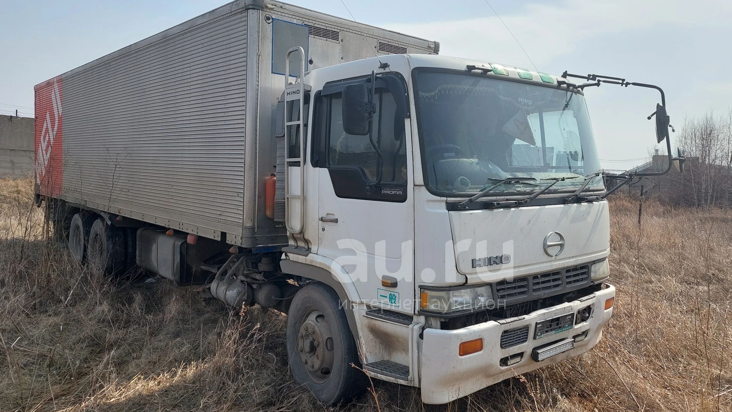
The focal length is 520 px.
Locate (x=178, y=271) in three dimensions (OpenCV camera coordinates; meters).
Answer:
(-2.20, 0.77, 6.15)

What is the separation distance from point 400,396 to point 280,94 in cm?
275

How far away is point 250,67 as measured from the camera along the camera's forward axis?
14.8 feet

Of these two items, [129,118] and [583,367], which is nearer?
[583,367]

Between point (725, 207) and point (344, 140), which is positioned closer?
point (344, 140)

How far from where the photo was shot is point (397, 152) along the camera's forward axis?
3424mm

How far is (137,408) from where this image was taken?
4.04 metres

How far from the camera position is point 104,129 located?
24.7 ft

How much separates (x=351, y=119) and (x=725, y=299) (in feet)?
18.8

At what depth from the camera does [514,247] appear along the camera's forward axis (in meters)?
3.43

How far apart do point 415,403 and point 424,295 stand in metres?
1.09

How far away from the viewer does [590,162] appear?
13.5ft

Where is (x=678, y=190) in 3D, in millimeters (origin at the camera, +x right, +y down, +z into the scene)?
(12198, -600, 20395)

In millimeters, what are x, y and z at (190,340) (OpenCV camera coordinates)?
(-1825, 1397, 5439)

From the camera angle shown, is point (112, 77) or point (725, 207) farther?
point (725, 207)

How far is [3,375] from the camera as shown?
4539mm

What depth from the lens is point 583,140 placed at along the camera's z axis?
4.14m

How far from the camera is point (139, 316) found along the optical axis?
6.24 metres

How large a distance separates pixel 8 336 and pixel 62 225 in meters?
4.46

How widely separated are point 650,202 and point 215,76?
55.6 feet

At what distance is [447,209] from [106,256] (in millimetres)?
6216

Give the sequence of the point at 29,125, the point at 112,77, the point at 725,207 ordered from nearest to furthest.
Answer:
the point at 112,77, the point at 725,207, the point at 29,125

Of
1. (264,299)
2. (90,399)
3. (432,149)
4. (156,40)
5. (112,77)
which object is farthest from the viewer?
(112,77)
